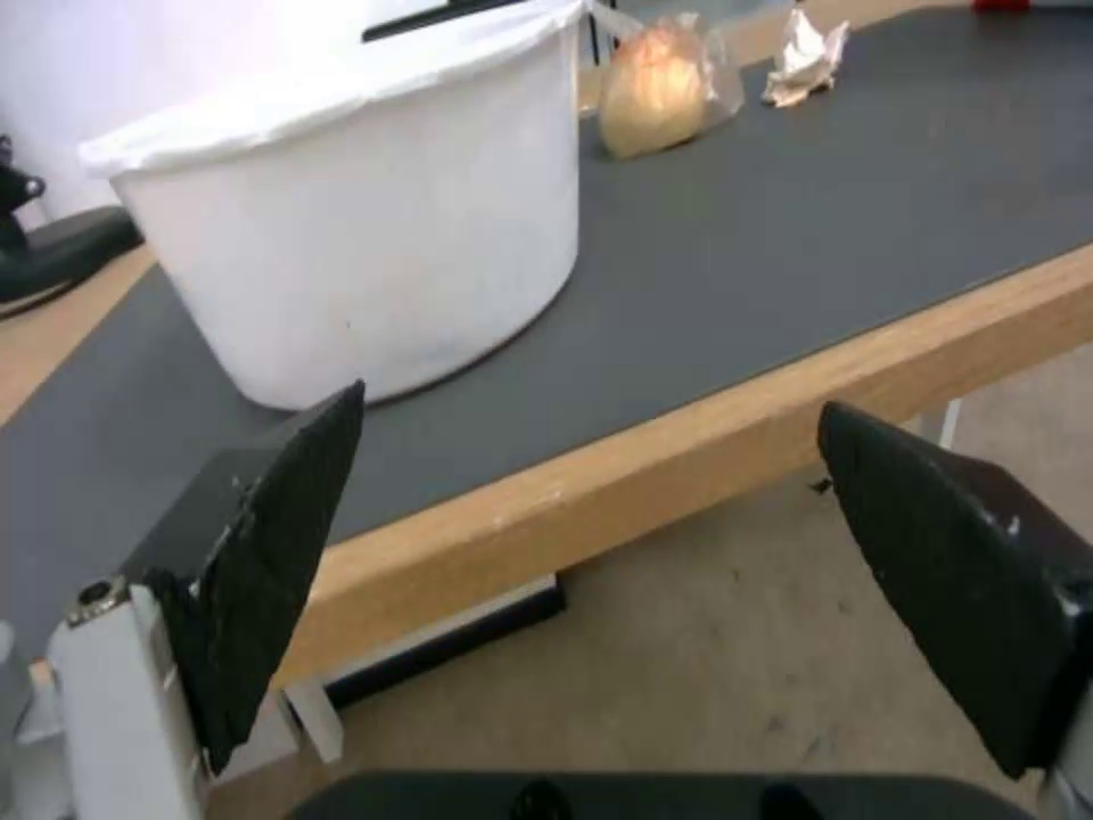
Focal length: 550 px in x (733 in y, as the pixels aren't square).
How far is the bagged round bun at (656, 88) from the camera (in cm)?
38.1
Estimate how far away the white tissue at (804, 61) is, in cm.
42.4
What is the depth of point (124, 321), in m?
0.371
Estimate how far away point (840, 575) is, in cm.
103.3
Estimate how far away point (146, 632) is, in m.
0.066
